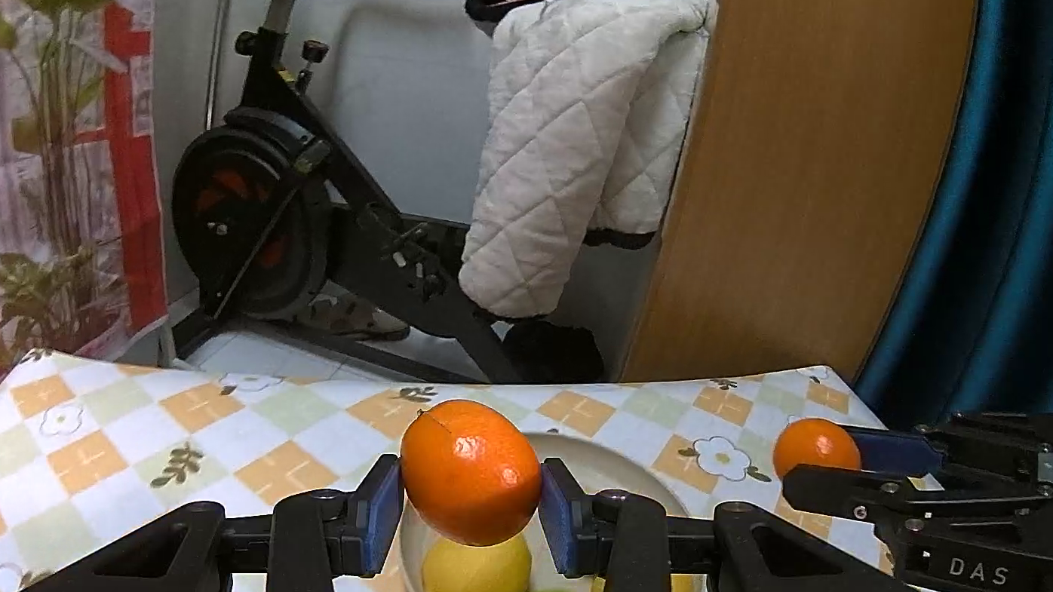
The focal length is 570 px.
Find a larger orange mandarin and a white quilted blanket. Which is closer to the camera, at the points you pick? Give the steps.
Larger orange mandarin: pixel (470, 470), depth ≈ 13.7 cm
White quilted blanket: pixel (591, 75), depth ≈ 67.8 cm
Compare the depths: 13.7 < 67.8
Closer: larger orange mandarin
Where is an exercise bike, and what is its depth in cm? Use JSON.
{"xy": [264, 235], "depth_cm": 115.9}
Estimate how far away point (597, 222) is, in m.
0.818
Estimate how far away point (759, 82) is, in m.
0.504
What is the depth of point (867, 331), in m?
0.584
